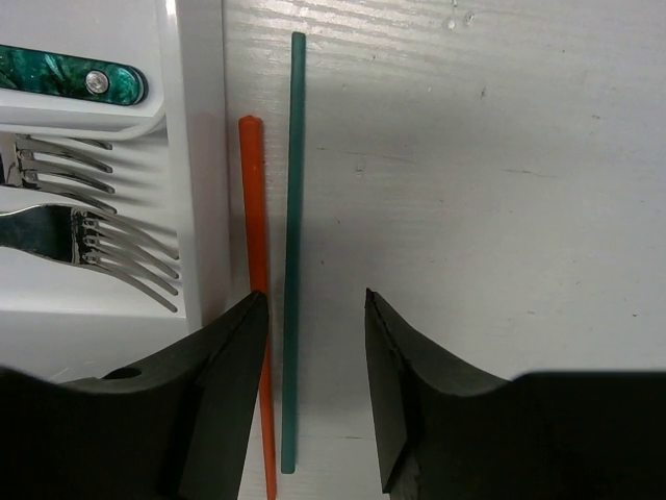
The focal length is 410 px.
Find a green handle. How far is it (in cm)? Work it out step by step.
Location: (73, 73)
Edge pixels: (70, 97), (76, 56)
Apparent size = √((76 − 70)² + (97 − 56)²) = 41 px
Real size ≈ 1.2 cm
Depth = focal length × real size ÷ apparent size = 410 × 1.2 ÷ 41 = 12.0 cm
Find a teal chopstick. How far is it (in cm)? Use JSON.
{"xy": [292, 208], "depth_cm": 15.0}
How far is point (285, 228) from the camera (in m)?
0.15
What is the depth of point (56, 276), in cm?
15.6
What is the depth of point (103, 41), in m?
0.12
